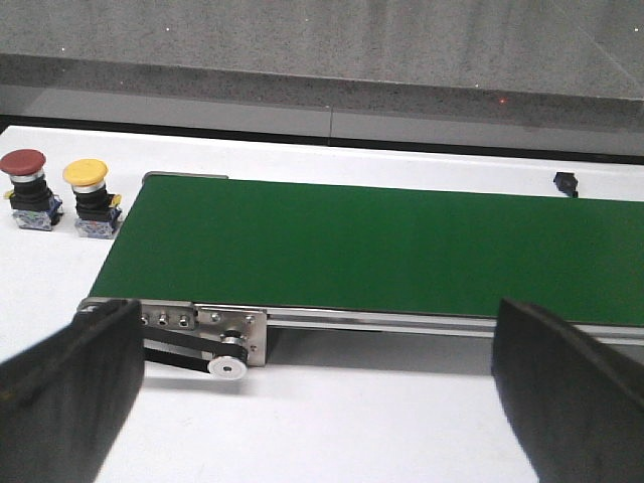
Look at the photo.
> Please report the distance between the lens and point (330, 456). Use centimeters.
About 35 centimeters.
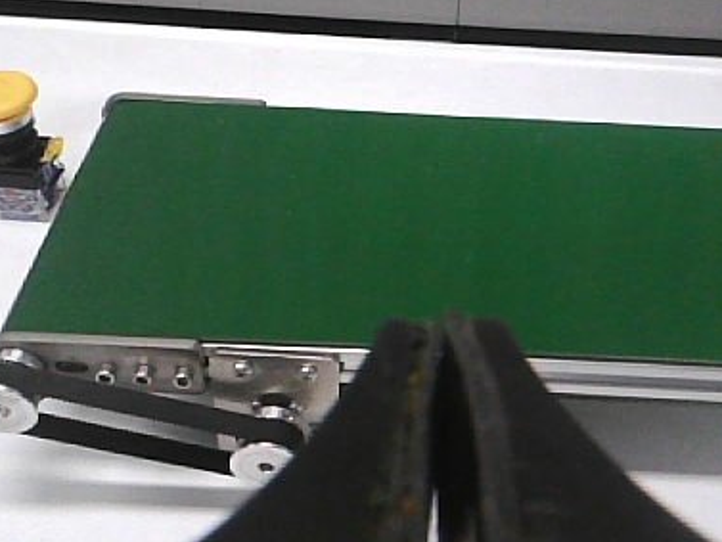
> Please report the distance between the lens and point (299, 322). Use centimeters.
About 38 centimeters.
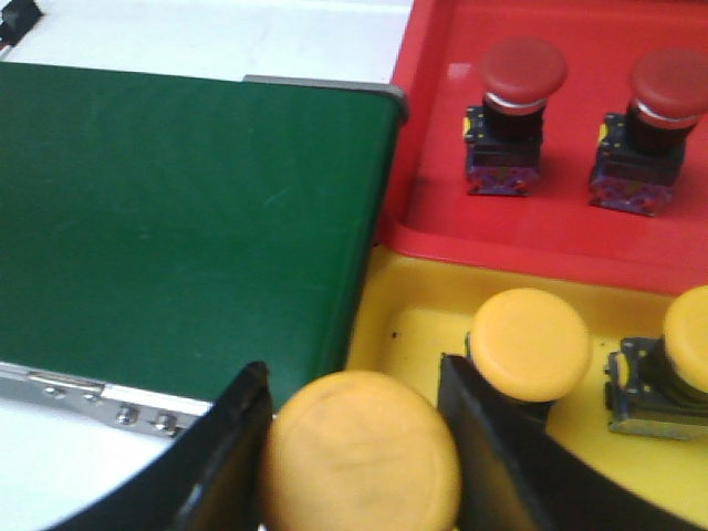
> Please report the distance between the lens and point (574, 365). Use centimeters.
About 17 centimeters.
